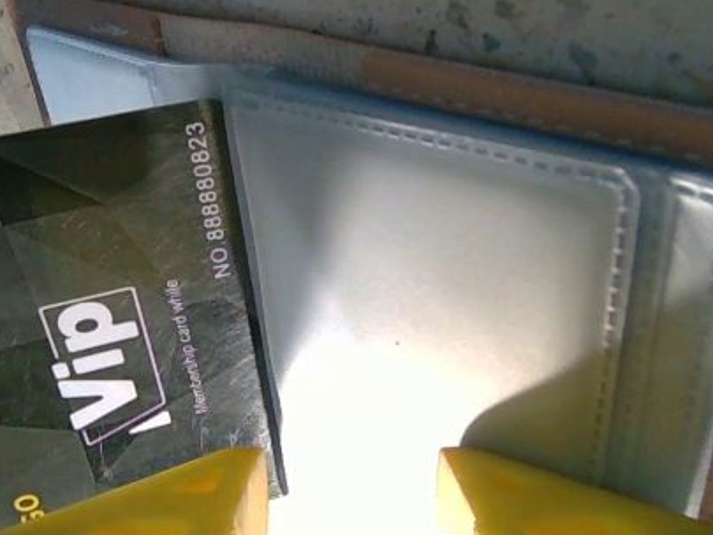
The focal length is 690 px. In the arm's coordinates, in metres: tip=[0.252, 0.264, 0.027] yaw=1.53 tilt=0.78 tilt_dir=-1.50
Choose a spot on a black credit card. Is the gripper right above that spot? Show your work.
Black credit card: pixel (76, 307)
Going straight down, the gripper lands at: (399, 441)
Error right in the image ≈ -0.042 m
Error up in the image ≈ 0.016 m
Image right, in the arm's axes = (cos(yaw), sin(yaw)) = (cos(1.53), sin(1.53)) = (0.041, 0.999)
Image up, in the arm's axes = (-sin(yaw), cos(yaw)) = (-0.999, 0.041)
Move = error right × image right + error up × image up = -0.042 × (0.041, 0.999) + 0.016 × (-0.999, 0.041) = (-0.018, -0.041) m
New position = tip + move = (0.252, 0.264) + (-0.018, -0.041) = (0.234, 0.223) m
Distance to move = √((-0.018)² + (-0.041)²) = 0.045 m
Lined up (within 0.02 m)? 0.045 ≥ 0.02, so no
